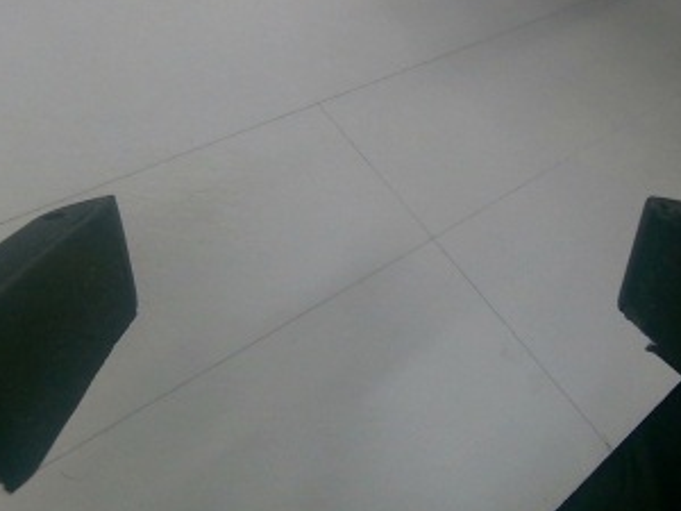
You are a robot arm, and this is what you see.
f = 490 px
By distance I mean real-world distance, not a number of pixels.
<question>What is the direct line distance between pixel [636, 35] and pixel [253, 91]?</question>
<answer>distance from pixel [636, 35] to pixel [253, 91] is roughly 26.4cm</answer>
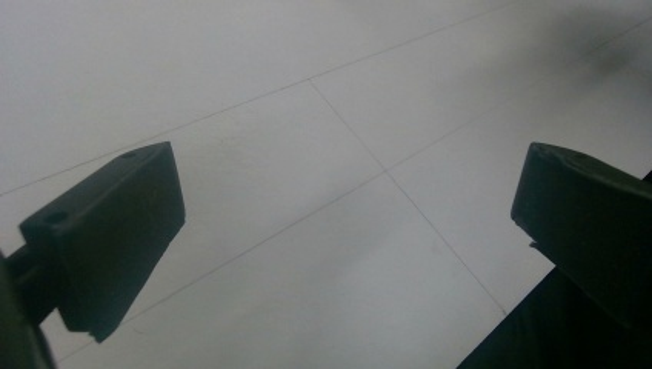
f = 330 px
<question>What is the direct line distance between pixel [77, 88] and pixel [145, 109]?</question>
<answer>distance from pixel [77, 88] to pixel [145, 109] is roughly 4.6cm</answer>
